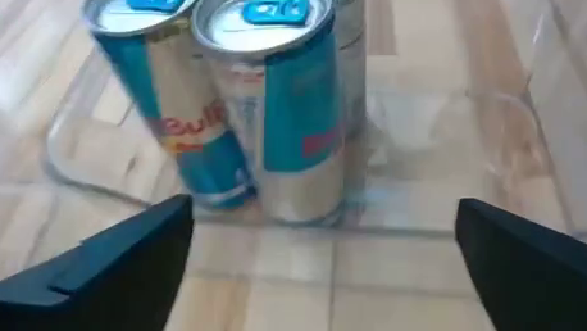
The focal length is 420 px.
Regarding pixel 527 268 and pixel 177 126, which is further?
pixel 177 126

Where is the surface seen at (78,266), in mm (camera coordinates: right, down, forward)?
(-35, 16, 68)

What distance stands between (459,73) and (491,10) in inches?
3.40

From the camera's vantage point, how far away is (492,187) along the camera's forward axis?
0.25 metres

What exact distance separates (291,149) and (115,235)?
123 mm

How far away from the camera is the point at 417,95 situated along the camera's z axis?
11.96 inches

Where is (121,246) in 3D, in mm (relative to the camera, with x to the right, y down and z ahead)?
(-31, 15, 76)

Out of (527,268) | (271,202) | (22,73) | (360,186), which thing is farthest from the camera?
(22,73)

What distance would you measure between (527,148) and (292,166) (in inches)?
6.39

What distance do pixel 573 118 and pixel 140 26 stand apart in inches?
10.74

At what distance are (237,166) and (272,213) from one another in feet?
0.12

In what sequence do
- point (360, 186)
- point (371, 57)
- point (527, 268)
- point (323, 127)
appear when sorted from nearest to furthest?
1. point (527, 268)
2. point (323, 127)
3. point (360, 186)
4. point (371, 57)

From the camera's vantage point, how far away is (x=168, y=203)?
9.9 centimetres

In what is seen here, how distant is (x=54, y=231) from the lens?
0.27m

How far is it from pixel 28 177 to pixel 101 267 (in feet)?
0.94

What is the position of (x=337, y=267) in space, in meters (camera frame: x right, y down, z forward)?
(0.025, 0.057, 0.236)

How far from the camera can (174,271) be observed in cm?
9.6

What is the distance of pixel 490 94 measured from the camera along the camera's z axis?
0.971 feet

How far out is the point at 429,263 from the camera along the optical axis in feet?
0.76

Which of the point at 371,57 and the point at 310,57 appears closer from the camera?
the point at 310,57

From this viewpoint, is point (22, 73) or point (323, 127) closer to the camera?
point (323, 127)

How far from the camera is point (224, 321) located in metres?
0.23

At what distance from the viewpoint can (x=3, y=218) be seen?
0.28 m
